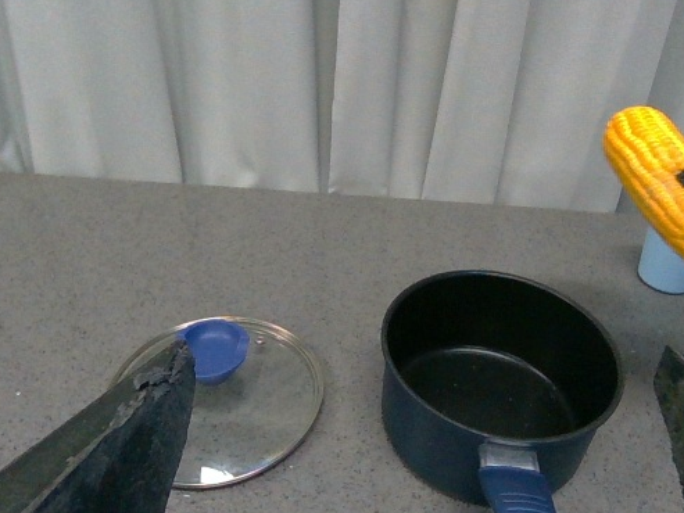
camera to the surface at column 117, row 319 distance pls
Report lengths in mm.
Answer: 518 millimeters from the camera.
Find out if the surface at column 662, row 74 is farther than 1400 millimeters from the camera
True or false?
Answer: False
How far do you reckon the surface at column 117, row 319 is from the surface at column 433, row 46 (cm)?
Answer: Just about 44.8 centimeters.
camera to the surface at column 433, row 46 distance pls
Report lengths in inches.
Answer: I'd estimate 24.9 inches.
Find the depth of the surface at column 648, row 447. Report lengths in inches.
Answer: Looks like 16.2 inches.
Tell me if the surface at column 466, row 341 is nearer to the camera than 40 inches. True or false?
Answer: True
